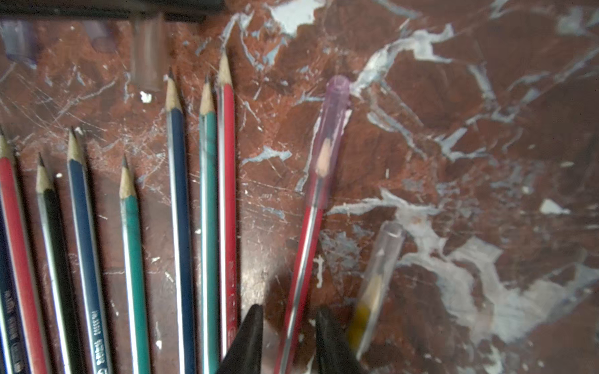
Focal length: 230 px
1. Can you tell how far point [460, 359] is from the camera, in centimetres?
9.2 centimetres.
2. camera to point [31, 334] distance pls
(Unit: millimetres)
113 millimetres.
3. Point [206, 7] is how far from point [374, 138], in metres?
0.079 metres.
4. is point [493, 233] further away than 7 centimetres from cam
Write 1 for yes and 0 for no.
1
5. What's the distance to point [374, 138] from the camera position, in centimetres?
9.2 centimetres.
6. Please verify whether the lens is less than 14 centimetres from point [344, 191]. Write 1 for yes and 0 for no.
1
